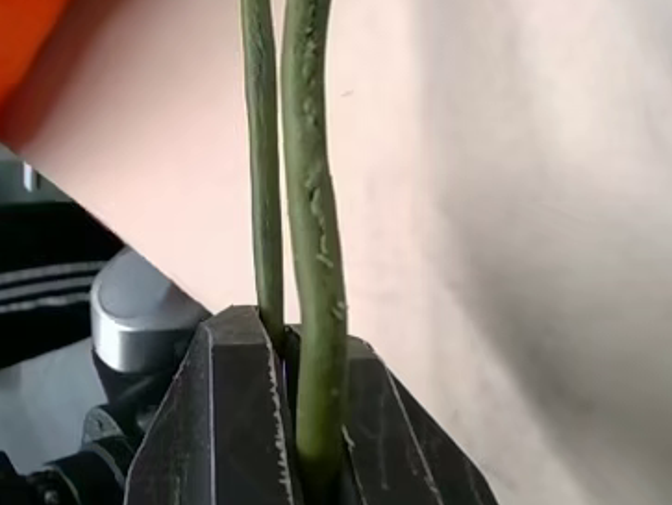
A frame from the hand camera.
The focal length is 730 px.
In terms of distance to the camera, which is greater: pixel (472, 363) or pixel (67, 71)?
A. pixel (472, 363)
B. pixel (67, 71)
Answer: B
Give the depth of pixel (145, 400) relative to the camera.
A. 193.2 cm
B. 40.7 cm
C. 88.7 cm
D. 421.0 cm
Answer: B
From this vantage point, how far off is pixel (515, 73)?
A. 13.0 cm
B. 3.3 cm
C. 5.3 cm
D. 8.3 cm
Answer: A
